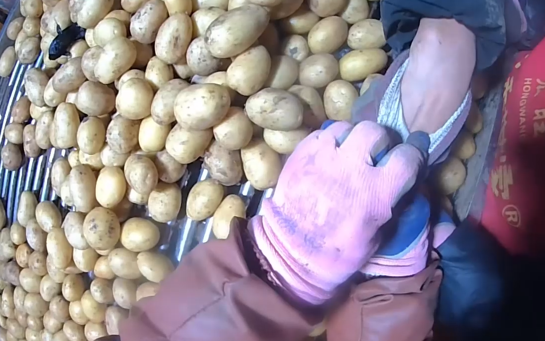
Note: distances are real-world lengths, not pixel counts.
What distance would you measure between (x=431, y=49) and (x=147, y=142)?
32.4cm

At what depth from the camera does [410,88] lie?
0.204m

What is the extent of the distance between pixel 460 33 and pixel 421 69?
0.043m

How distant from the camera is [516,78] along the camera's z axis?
0.848 feet

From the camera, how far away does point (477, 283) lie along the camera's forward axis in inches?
9.57

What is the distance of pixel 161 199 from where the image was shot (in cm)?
38.0

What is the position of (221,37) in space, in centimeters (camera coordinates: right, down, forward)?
(-5.7, -13.5, 29.3)

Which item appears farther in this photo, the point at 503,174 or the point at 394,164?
the point at 503,174

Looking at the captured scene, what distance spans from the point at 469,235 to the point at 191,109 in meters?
0.341

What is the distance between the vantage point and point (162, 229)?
41.4cm

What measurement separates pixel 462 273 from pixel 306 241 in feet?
0.641

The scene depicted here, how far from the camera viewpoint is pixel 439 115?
0.201m

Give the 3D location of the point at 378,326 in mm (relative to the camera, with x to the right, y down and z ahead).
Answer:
(90, 143, 239)

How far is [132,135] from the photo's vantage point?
35.8cm

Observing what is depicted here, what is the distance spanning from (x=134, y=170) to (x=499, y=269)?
0.417m

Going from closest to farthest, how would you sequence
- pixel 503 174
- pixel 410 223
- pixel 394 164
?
pixel 394 164, pixel 410 223, pixel 503 174

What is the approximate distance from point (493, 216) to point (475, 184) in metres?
0.049

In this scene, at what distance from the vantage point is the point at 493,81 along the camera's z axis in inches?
13.06

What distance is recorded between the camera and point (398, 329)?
0.234 meters

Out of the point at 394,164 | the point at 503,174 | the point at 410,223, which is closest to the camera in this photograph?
the point at 394,164

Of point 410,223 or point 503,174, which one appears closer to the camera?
point 410,223

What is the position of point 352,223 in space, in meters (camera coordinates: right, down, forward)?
(0.044, 0.030, 0.165)
